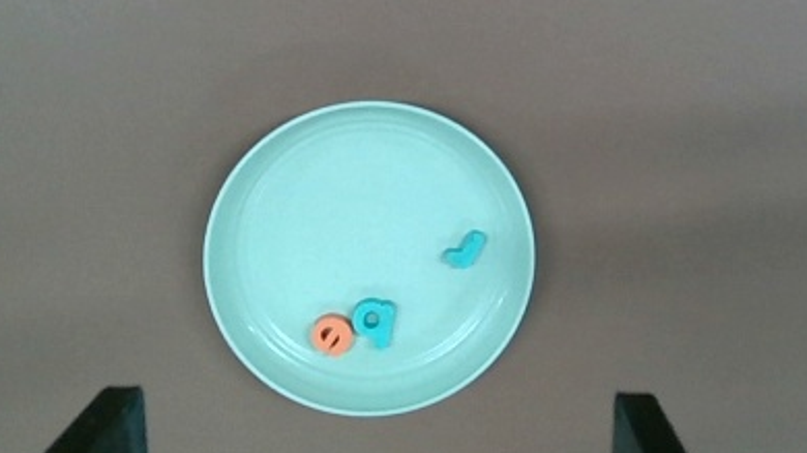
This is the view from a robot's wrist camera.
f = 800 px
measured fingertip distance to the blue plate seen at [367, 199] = 0.337m
